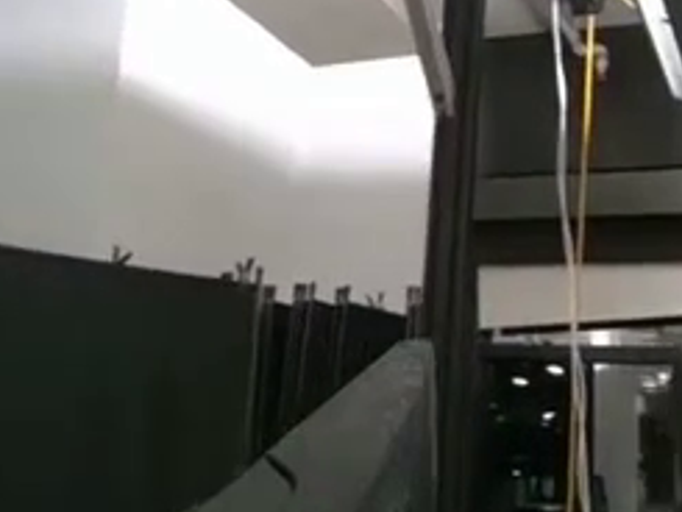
the spot at pixel [363, 143] depth (centimeters): 404
the spot at pixel [148, 104] depth (centimeters): 353
estimated depth of the spot at pixel [238, 93] (centimeters): 387
measured depth of the spot at pixel [396, 115] (centimeters): 402
the spot at pixel [29, 368] depth value (centimeters): 250
